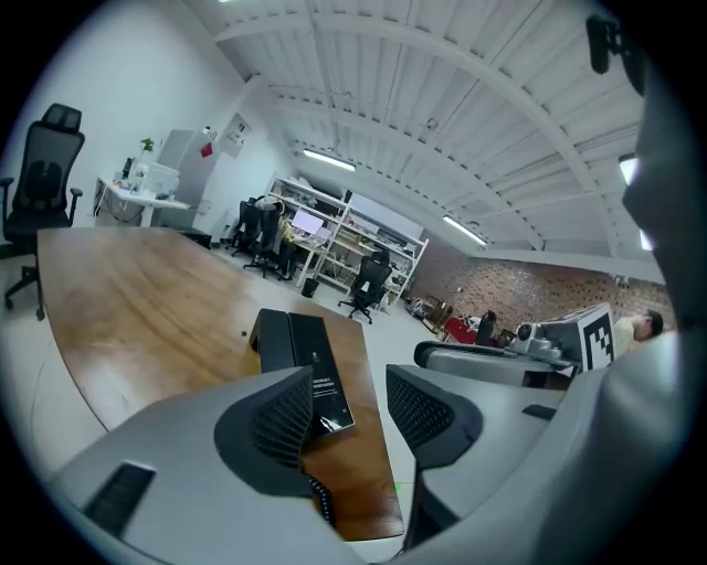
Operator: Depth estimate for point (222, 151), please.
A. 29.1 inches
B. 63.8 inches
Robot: B.
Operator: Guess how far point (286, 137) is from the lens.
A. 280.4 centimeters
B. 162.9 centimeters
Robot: A.
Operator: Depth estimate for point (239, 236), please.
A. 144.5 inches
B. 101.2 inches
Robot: B.
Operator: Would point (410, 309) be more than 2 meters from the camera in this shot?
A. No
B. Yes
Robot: B.
